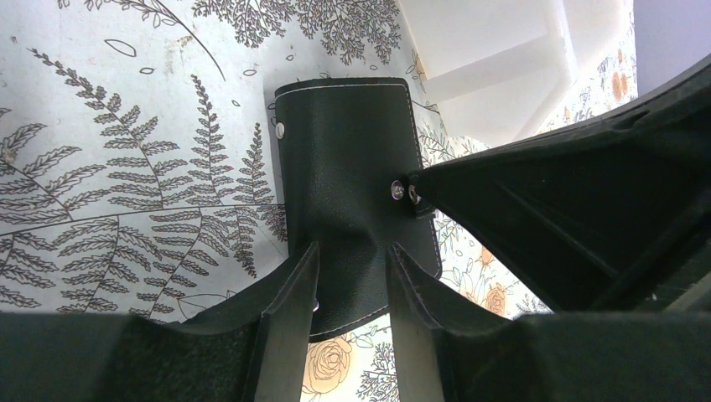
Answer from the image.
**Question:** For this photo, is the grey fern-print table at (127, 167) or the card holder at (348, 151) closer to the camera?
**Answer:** The grey fern-print table.

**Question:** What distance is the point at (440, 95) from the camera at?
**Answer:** About 20.6 centimeters.

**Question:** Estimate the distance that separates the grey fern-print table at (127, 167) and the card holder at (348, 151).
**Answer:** About 8.0 centimeters.

